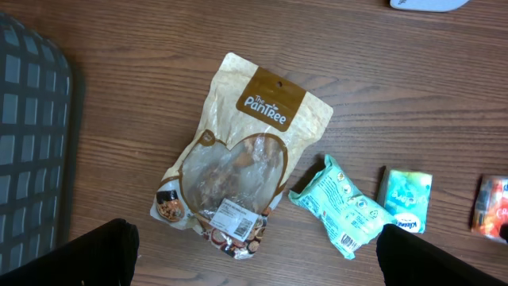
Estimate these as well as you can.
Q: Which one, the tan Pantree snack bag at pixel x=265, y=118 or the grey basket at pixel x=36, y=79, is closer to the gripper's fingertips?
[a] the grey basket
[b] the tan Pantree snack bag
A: [b]
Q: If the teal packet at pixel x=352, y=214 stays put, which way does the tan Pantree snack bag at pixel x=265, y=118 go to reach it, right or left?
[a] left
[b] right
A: [b]
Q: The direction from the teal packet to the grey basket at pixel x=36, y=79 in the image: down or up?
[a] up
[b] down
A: [a]
